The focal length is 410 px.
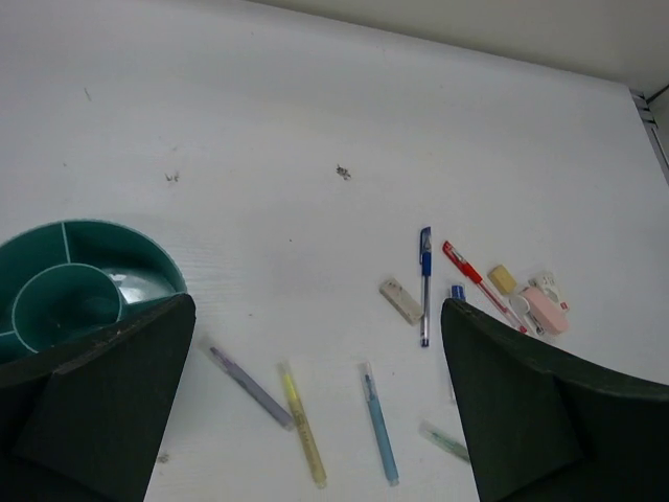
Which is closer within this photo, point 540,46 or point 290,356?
point 290,356

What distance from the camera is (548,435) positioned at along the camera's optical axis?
0.249 ft

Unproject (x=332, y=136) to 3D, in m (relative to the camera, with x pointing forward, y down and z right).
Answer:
(0.520, -0.154, 0.004)

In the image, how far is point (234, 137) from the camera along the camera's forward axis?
1.558 feet

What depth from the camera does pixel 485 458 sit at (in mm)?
106

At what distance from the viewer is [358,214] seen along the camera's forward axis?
0.491 m

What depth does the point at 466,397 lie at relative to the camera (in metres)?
0.121

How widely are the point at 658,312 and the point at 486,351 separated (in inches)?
25.84

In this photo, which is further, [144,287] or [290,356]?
[290,356]

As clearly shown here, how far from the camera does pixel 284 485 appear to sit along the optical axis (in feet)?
1.209

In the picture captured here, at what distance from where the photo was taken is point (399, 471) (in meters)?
0.404

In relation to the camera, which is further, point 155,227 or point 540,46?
point 540,46

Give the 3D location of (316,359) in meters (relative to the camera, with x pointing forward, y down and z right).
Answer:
(0.417, 0.103, -0.014)

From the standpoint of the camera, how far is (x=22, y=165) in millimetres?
392

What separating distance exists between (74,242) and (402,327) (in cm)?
32.8

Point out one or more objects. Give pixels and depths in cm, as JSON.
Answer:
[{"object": "grey pen", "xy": [249, 388], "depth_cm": 38.4}, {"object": "yellow pen", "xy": [304, 440], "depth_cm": 38.4}]

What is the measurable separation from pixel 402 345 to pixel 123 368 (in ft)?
1.250

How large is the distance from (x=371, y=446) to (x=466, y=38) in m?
0.636
